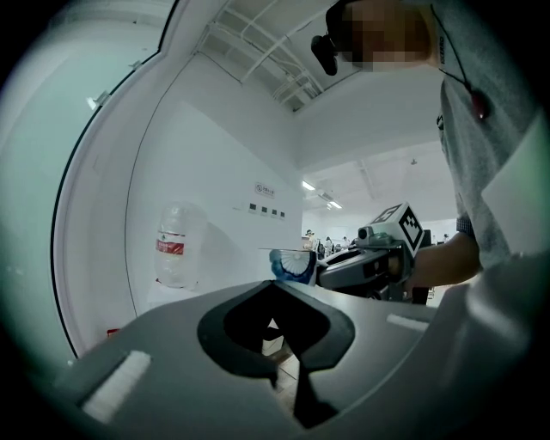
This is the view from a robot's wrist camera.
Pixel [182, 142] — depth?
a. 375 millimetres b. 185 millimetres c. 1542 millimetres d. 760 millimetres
d. 760 millimetres
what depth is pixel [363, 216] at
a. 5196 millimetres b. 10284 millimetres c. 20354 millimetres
a. 5196 millimetres
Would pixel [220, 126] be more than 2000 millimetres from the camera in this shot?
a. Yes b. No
b. No
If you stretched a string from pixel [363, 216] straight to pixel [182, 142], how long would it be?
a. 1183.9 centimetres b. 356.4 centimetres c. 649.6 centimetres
c. 649.6 centimetres
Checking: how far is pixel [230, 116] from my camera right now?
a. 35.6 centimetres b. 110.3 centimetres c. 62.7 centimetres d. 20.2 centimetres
b. 110.3 centimetres
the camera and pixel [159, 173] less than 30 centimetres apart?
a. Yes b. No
b. No
